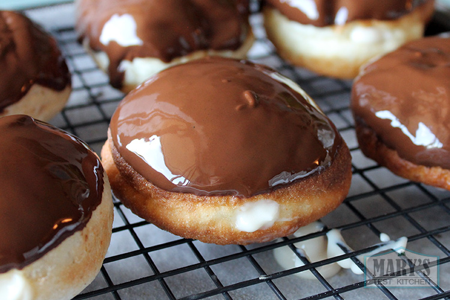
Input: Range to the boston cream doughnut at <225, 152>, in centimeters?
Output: 26.6 centimeters
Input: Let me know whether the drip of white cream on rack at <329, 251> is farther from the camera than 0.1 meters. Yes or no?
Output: Yes
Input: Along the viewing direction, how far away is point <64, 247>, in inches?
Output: 9.6 inches
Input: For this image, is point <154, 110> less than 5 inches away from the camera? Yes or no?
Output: No
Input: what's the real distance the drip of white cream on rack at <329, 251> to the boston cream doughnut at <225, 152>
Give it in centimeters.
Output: 6.1 centimeters
